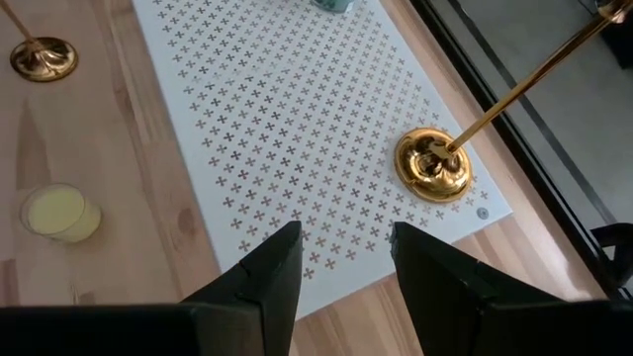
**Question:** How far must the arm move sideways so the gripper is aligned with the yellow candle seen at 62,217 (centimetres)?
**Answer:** Around 25.2 centimetres left.

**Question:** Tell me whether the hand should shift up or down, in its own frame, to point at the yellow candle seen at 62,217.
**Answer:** It's down.

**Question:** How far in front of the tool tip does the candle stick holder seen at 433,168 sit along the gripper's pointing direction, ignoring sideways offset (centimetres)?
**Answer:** Estimated 14.1 centimetres.

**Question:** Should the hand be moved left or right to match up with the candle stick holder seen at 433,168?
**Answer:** The answer is right.

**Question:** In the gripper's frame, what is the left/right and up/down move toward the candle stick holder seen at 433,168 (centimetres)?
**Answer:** Move 7.7 centimetres right and 2.4 centimetres down.

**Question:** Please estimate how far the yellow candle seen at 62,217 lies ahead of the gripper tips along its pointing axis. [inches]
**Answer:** The yellow candle seen at 62,217: 6.6 inches.

